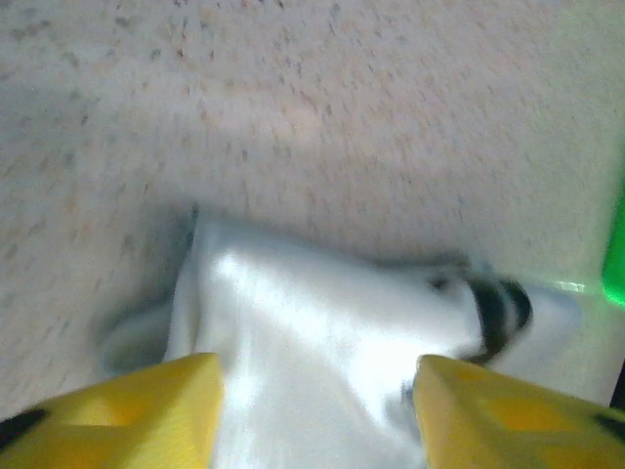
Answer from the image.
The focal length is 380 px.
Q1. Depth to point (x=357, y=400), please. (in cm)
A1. approx. 17.4 centimeters

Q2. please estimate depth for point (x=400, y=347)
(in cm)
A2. approx. 15.8 centimeters

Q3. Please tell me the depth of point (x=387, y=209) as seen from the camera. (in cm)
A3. approx. 20.9 centimeters

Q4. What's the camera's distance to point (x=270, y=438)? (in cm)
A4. approx. 15.3 centimeters

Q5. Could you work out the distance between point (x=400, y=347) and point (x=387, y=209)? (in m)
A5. approx. 0.079 meters

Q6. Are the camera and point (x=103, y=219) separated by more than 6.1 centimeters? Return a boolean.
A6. true

